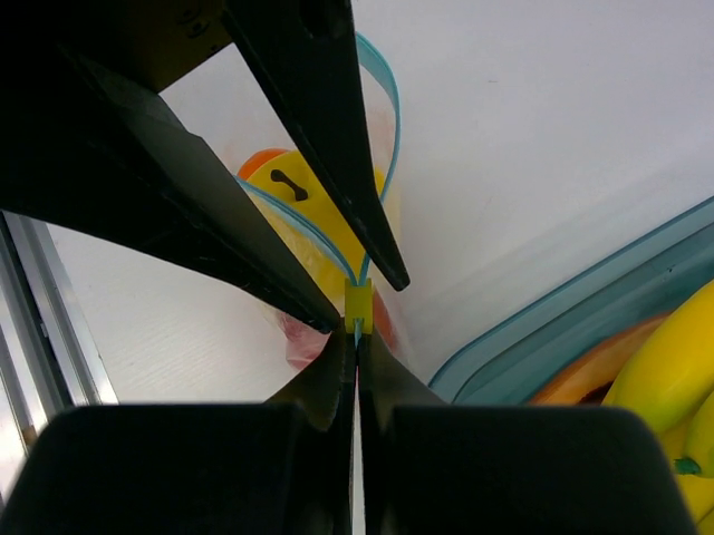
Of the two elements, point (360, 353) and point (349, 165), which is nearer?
point (349, 165)

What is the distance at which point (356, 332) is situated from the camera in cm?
12.7

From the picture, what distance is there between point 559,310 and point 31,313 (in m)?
0.36

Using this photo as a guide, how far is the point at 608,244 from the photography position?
0.34m

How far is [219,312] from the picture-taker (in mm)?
320

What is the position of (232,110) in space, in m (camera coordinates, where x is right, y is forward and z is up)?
(-0.113, 0.382, 0.142)

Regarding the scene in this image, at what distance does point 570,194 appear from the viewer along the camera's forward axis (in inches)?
14.04

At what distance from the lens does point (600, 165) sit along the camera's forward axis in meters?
0.37

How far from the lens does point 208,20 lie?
94 millimetres

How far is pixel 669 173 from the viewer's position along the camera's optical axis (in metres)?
0.36

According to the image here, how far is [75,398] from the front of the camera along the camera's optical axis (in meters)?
0.30

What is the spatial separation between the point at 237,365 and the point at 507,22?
401mm

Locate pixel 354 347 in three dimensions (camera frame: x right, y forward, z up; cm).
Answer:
(-0.2, 11.4, -2.0)

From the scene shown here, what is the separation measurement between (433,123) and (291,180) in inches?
9.43

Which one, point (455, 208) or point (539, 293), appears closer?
point (539, 293)

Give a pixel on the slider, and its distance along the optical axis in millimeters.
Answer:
(357,304), 128 millimeters

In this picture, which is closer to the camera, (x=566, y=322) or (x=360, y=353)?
(x=360, y=353)

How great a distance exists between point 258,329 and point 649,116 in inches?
15.05
